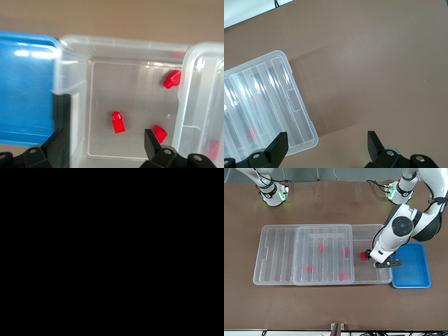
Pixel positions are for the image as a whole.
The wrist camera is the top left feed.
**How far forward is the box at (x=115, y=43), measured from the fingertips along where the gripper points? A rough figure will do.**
8 cm.

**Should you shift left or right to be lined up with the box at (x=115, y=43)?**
Right.

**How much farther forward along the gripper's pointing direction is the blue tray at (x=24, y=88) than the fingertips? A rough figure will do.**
25 cm.

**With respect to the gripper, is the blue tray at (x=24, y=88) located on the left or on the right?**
Left.

